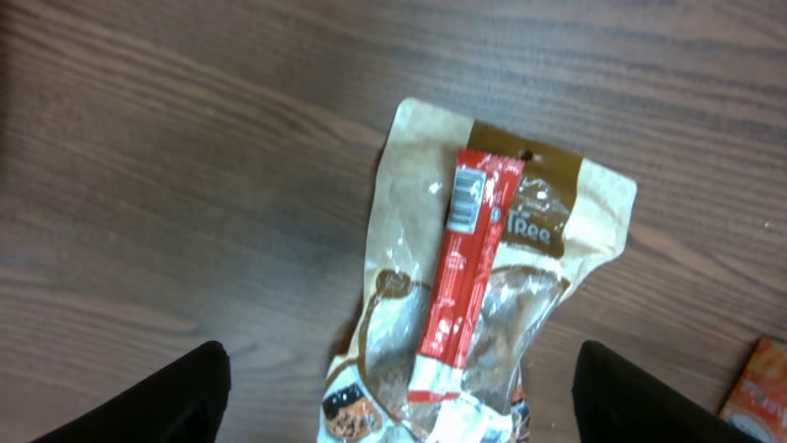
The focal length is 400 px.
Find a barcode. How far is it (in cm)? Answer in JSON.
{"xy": [471, 177], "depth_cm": 20.6}
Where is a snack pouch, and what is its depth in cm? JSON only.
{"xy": [567, 215], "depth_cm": 23.1}
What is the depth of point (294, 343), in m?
0.273
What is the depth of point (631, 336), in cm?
27.7
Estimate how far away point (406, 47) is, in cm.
21.9
